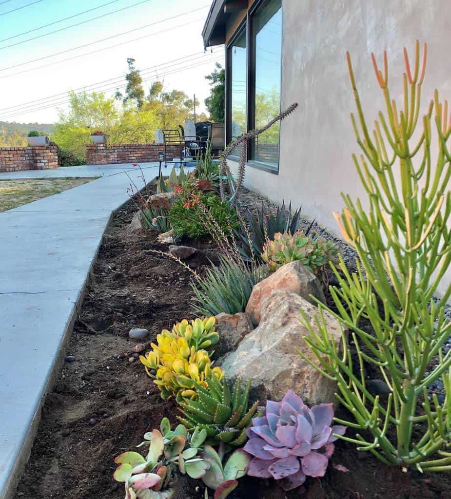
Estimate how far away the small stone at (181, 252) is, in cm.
362.9
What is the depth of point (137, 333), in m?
2.375
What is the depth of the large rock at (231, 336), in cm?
200.2
